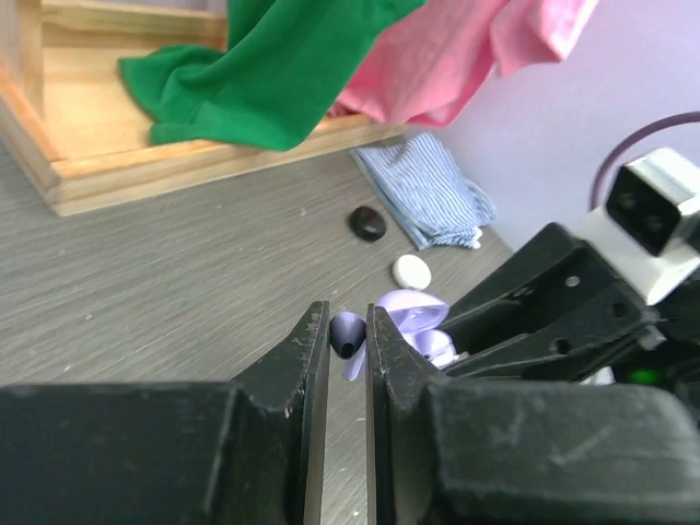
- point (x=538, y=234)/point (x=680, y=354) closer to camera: point (x=538, y=234)
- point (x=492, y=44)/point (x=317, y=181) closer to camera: point (x=492, y=44)
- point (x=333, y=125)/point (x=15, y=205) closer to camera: point (x=15, y=205)
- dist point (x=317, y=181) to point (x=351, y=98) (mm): 166
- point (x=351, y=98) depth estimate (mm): 643
